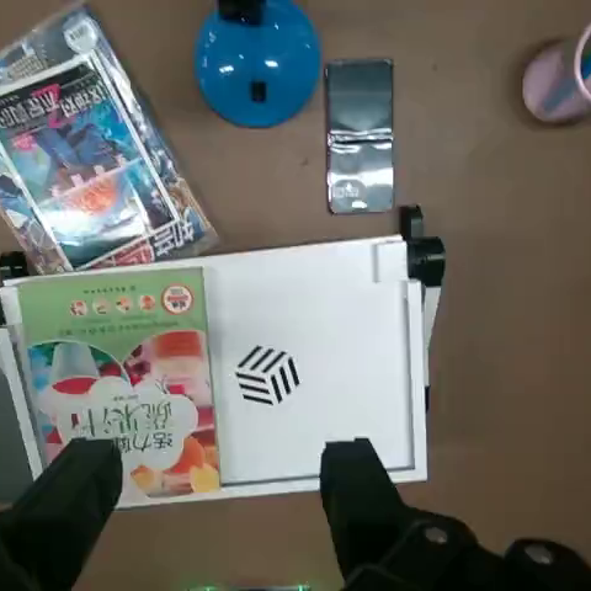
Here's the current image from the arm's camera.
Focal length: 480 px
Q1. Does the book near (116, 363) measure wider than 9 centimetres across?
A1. yes

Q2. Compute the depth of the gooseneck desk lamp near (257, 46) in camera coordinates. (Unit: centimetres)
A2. approx. 51.2 centimetres

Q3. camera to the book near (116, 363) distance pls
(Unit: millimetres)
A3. approx. 474 millimetres

